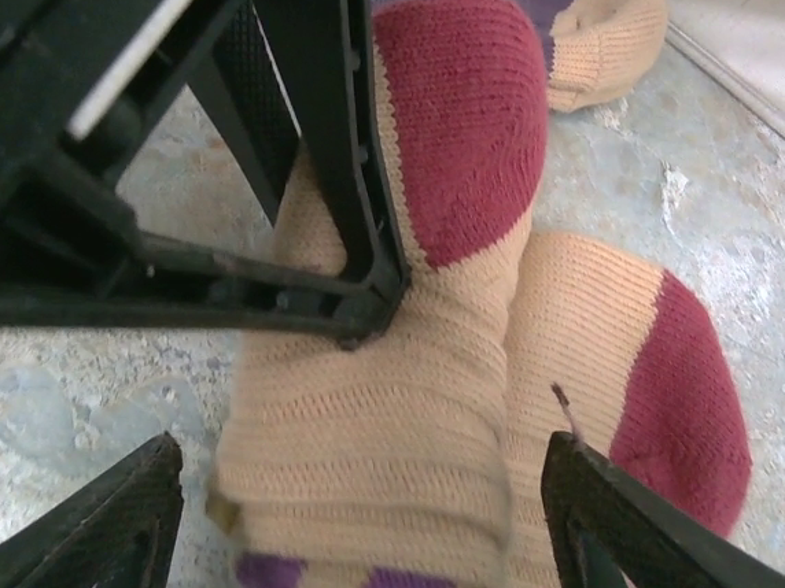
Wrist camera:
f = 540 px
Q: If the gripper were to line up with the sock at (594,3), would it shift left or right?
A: Right.
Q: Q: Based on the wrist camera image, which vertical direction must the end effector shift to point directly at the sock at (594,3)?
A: Up.
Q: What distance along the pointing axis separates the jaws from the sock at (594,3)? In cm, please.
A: 12.3 centimetres.
